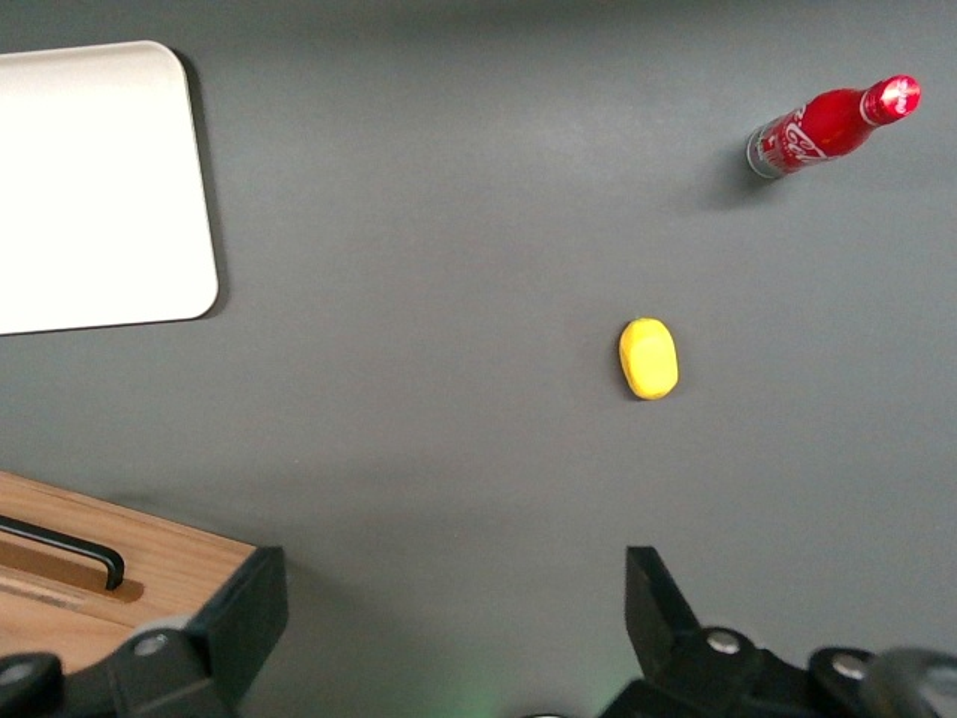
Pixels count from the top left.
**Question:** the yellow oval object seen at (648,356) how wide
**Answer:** Around 0.052 metres

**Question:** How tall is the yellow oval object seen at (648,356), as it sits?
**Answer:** Around 0.038 metres

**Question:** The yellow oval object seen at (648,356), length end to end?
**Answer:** Around 0.080 metres

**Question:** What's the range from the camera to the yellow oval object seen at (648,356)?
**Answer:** Around 0.551 metres

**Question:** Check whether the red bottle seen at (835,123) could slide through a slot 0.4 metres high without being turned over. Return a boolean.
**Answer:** True

